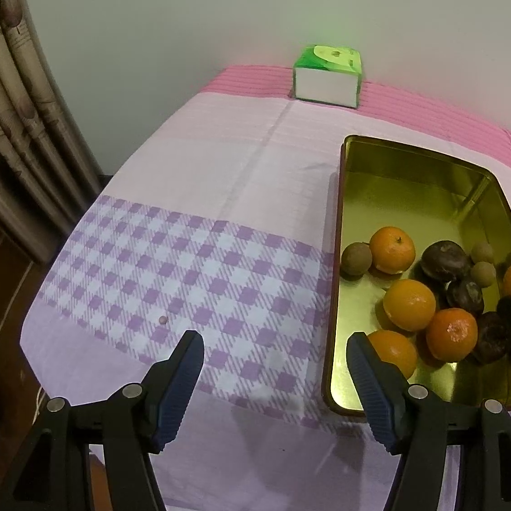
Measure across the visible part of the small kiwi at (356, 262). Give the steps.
Real size ≈ 2.6 cm
Edge pixels: (354, 277), (359, 242)
Apparent size = √((359 − 354)² + (277 − 242)²) = 35 px
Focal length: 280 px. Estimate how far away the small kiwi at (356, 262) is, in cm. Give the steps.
Distance = focal length × real size ÷ apparent size = 280 × 2.6 ÷ 35 = 20.8 cm
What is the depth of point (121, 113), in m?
0.636
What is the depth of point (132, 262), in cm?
22.7
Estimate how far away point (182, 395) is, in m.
0.084
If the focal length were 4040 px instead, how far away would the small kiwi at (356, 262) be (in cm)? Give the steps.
Distance = focal length × real size ÷ apparent size = 4040 × 2.6 ÷ 35 = 300.1 cm
